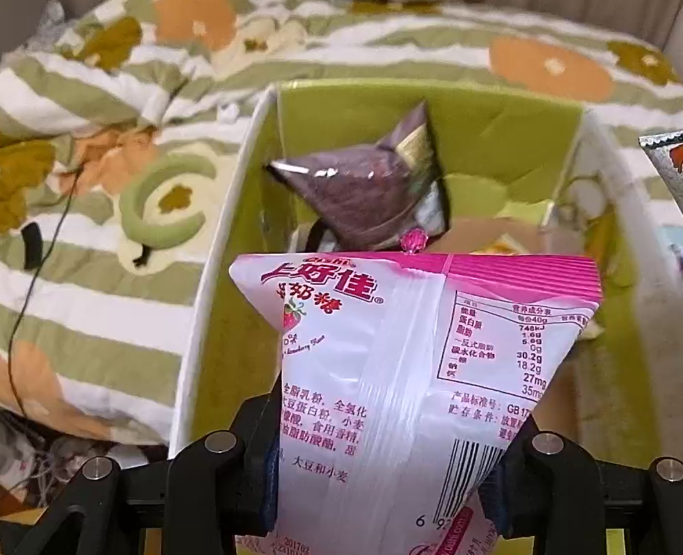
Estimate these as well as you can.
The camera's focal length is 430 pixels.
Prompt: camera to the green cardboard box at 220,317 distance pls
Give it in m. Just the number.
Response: 0.209

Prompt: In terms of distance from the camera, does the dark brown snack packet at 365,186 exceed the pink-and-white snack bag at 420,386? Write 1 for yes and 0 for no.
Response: 1

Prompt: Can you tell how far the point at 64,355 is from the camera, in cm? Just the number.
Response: 53.2

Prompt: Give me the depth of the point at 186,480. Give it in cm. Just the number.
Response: 7.0

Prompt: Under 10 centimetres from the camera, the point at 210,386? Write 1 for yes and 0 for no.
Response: 0

